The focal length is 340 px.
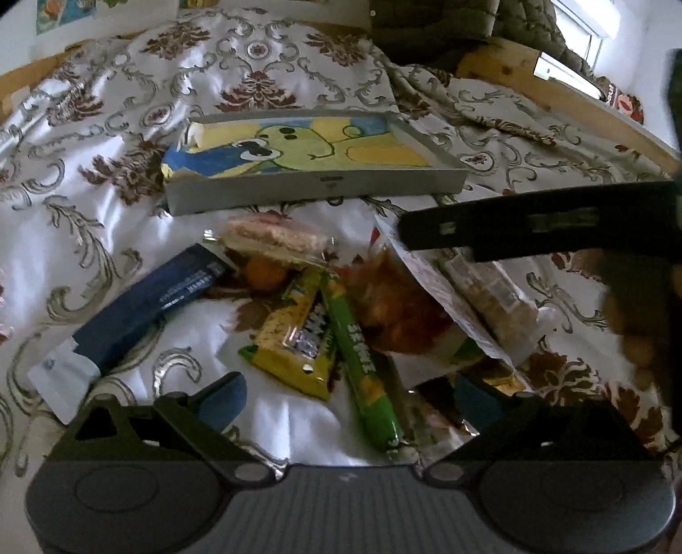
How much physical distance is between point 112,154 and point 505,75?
82.0cm

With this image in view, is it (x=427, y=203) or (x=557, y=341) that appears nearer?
(x=557, y=341)

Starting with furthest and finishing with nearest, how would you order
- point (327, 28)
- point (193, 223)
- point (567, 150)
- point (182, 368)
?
point (327, 28) > point (567, 150) > point (193, 223) > point (182, 368)

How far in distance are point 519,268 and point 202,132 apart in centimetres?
47.7

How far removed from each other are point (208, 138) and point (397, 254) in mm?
376

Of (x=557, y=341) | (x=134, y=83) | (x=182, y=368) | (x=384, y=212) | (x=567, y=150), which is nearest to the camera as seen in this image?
(x=182, y=368)

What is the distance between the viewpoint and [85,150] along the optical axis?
31.9 cm

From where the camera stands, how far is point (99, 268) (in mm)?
222

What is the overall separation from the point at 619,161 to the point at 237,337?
2.058 ft

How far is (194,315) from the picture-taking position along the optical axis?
204 millimetres

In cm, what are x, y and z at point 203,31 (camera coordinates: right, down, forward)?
(-32.4, -58.2, 57.4)

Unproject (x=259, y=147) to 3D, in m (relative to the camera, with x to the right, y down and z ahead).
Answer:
(-0.118, -0.188, 0.447)

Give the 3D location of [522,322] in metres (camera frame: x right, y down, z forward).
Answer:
(0.141, 0.034, 0.230)

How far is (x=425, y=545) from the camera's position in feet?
0.122

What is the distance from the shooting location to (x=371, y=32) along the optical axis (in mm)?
854

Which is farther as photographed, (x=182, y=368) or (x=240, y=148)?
(x=240, y=148)

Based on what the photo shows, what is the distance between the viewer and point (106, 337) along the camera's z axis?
0.523ft

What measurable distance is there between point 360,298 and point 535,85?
694 millimetres

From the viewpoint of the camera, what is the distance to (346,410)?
0.188 metres

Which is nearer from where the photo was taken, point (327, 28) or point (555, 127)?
point (555, 127)

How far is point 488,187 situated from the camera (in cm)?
44.8

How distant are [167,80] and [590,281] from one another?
2.517 ft

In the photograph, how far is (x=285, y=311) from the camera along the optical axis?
221 mm
